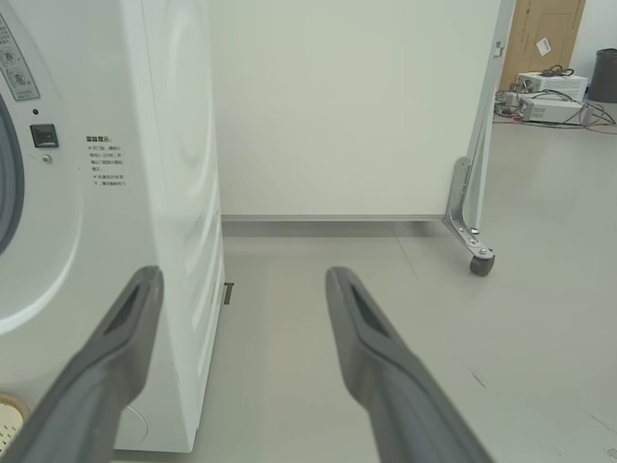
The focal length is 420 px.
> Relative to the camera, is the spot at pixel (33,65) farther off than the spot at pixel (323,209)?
no
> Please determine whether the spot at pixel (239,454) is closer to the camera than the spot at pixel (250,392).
yes
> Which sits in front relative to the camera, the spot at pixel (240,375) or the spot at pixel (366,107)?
spot at pixel (240,375)
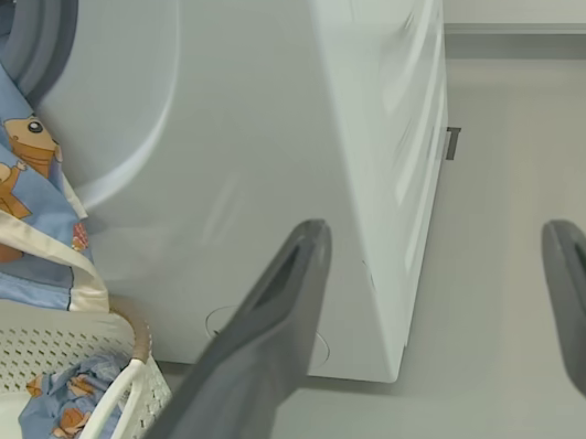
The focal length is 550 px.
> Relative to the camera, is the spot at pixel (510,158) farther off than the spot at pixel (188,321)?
yes
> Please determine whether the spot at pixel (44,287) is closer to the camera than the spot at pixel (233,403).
no
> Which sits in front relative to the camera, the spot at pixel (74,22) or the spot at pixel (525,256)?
spot at pixel (74,22)
